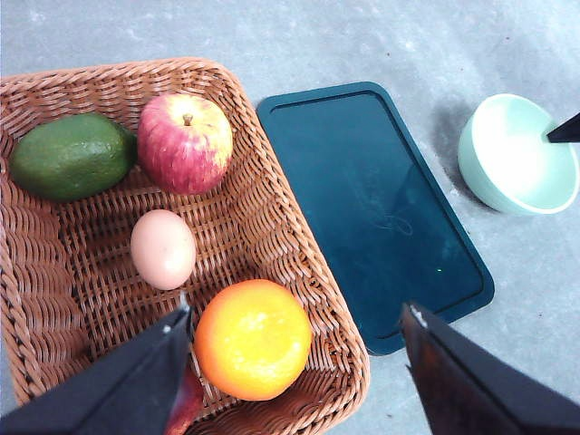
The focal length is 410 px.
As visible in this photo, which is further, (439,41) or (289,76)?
(439,41)

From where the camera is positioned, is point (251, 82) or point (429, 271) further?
point (251, 82)

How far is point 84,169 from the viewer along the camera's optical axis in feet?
0.940

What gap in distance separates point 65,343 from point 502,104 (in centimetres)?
49.4

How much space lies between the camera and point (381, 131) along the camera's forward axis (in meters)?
0.458

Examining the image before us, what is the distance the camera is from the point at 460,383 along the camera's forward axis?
9.0 cm

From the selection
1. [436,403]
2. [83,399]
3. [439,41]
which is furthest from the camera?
[439,41]

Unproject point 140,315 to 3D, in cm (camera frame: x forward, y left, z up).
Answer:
(30.1, 11.7, -7.2)

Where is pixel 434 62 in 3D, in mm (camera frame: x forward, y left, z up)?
(539, -173, 201)

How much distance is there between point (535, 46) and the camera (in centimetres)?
62.9

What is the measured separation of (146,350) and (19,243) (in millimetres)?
214

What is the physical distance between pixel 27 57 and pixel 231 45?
0.624 feet

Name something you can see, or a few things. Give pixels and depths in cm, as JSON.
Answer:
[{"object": "red-yellow apple", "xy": [183, 144], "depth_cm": 28.9}, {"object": "wicker basket", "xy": [54, 91], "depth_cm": 30.2}, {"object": "tan egg", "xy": [164, 249], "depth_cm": 28.5}, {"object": "tray", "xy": [372, 208], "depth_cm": 41.2}, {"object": "green avocado", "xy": [68, 157], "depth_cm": 27.9}, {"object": "green bowl", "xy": [512, 154], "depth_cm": 50.1}]

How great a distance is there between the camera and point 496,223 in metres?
0.459

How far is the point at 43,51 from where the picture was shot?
37.3cm

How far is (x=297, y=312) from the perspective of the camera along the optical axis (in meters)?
0.278

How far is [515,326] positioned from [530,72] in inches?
15.30

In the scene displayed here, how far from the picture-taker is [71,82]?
0.995 ft
